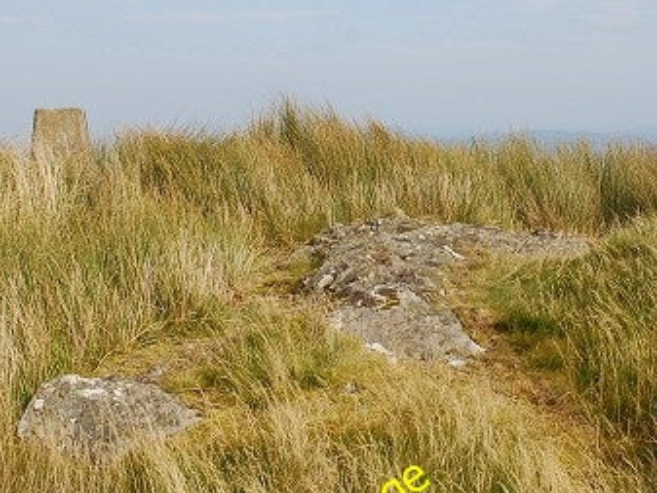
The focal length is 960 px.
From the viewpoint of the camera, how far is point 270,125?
955cm

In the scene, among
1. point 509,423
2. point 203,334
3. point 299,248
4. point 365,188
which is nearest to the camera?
point 509,423

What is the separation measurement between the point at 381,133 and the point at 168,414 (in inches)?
229

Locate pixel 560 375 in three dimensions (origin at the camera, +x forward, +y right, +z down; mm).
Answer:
(4174, 1003, 557)

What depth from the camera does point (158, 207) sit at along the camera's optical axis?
6.30 m

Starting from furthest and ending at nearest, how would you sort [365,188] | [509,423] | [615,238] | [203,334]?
[365,188] > [615,238] > [203,334] > [509,423]

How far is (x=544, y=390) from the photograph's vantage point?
13.3 ft

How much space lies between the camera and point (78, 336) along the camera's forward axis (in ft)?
14.4

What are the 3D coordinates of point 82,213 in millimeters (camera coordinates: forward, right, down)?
(6041, -1551, -209)

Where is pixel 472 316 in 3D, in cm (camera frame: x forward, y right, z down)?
(490, 73, 36)

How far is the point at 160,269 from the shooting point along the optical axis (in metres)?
4.93

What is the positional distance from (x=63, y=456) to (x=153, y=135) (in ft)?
18.0

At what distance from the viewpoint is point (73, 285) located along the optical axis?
4.58m

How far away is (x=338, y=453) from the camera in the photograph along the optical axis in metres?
3.32

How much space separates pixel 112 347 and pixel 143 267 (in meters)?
0.60

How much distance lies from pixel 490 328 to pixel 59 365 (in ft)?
6.79

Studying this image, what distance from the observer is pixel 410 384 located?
12.1 feet

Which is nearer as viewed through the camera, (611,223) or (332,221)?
(332,221)

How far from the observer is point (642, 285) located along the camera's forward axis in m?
4.69

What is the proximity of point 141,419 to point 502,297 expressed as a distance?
2.23 metres

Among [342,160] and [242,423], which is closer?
[242,423]

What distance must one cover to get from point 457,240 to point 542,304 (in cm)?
149

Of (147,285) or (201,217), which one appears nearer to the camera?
(147,285)
